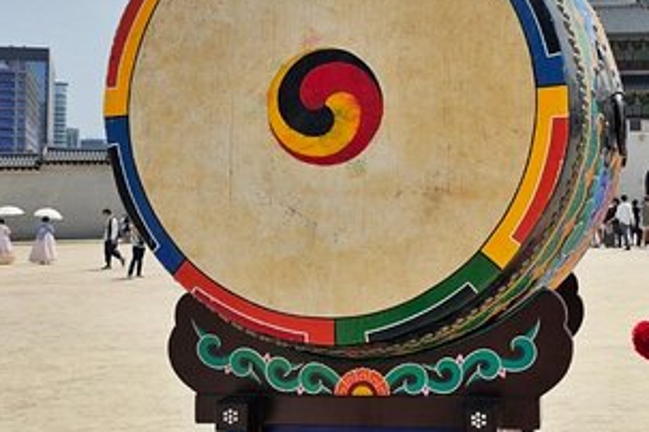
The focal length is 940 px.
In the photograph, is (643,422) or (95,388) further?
(95,388)

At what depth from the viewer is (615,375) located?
22.3 feet

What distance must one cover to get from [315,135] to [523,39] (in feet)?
1.81

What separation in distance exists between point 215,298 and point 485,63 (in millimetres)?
866

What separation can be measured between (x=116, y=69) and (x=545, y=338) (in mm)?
1266

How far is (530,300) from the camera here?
2248 millimetres

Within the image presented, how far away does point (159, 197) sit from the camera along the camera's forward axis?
2.46m

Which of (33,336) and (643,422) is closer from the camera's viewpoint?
(643,422)

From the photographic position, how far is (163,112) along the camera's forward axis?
245cm

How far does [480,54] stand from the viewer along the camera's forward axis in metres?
2.15

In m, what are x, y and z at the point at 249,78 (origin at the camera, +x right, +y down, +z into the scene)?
(-0.18, -0.34, 2.38)

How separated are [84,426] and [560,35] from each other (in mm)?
4519

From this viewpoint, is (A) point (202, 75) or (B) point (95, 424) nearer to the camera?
(A) point (202, 75)

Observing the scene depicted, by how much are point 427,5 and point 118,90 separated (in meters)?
0.83

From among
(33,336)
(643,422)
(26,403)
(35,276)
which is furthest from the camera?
(35,276)

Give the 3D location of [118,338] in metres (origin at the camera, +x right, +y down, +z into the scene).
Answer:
(-1.92, 1.15, 9.54)

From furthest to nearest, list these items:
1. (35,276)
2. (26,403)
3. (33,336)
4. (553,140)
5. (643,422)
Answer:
1. (35,276)
2. (33,336)
3. (26,403)
4. (643,422)
5. (553,140)

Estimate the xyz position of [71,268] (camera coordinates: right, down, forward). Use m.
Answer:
(-5.24, 1.05, 21.16)

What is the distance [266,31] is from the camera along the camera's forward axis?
236 centimetres

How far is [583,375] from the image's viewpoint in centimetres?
682

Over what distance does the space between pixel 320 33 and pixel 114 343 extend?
738 centimetres

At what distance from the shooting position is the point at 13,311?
12560 millimetres

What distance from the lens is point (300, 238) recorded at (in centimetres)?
230
